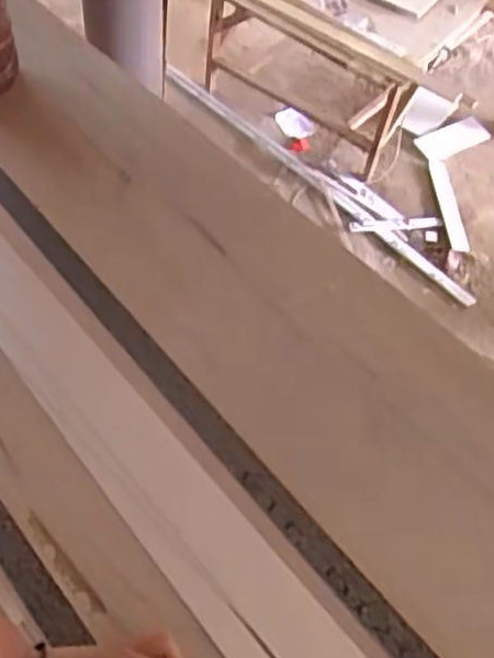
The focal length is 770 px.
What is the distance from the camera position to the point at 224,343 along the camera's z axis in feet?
2.167

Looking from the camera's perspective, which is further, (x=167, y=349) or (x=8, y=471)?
(x=167, y=349)

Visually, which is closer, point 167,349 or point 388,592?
point 388,592

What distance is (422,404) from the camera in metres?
0.628

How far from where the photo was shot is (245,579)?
0.550 meters

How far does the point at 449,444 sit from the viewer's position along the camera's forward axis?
611mm

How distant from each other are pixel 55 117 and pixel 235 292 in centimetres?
30.6

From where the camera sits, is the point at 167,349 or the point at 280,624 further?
the point at 167,349

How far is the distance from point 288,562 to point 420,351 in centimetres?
20.5

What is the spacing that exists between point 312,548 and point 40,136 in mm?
495

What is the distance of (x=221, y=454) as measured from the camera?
601 millimetres

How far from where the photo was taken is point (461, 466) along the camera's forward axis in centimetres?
60.1

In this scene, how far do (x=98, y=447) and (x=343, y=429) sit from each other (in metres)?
0.193

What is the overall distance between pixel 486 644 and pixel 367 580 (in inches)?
3.24

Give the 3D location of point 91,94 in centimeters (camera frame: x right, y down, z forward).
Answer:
(-17.6, -26.6, 84.0)

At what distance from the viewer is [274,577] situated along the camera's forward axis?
55.1 centimetres

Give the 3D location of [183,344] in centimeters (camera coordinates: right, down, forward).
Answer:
(-5.5, 1.3, 65.7)

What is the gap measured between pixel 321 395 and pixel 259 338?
0.072 meters

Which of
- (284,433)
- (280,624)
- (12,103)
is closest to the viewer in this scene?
(280,624)

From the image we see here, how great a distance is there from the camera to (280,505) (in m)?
0.581

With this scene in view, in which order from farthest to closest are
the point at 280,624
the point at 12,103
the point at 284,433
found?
the point at 12,103 > the point at 284,433 > the point at 280,624

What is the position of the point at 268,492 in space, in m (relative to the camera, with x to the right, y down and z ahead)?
(0.015, 0.120, 0.586)

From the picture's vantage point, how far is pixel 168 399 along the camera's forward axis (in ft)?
2.049
